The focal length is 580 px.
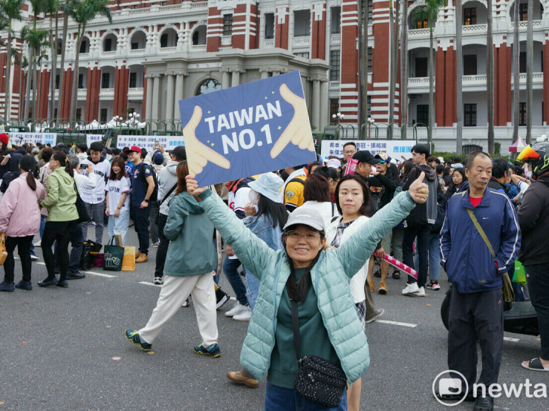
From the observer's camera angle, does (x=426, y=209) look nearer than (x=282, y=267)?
No

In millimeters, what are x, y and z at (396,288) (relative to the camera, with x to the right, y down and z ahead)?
(1878, 1277, 8950)

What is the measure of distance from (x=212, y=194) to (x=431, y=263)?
643cm

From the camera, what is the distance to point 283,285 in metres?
2.96

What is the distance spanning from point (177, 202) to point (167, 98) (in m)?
35.5

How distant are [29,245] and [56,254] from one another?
3.91 ft

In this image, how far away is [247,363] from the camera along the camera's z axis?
300cm

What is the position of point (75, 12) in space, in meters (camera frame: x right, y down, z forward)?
(-15.42, -14.99, 45.12)

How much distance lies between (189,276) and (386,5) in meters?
40.2

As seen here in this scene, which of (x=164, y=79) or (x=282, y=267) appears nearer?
(x=282, y=267)

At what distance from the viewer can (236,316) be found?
691 centimetres

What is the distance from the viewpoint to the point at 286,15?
46058 mm

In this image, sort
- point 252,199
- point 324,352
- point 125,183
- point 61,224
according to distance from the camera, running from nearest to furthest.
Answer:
point 324,352
point 252,199
point 61,224
point 125,183

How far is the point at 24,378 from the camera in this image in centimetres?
480

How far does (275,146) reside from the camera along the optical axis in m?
3.73

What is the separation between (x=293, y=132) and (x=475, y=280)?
6.17 ft

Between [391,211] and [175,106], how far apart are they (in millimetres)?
38390

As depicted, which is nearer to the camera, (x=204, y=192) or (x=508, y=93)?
(x=204, y=192)

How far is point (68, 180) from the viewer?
8369 millimetres

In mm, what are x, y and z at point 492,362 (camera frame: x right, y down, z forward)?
(1632, 1178, 4350)

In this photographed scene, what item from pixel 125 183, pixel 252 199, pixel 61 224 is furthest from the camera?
pixel 125 183

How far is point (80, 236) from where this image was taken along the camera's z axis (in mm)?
8986

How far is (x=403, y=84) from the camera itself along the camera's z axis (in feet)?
110
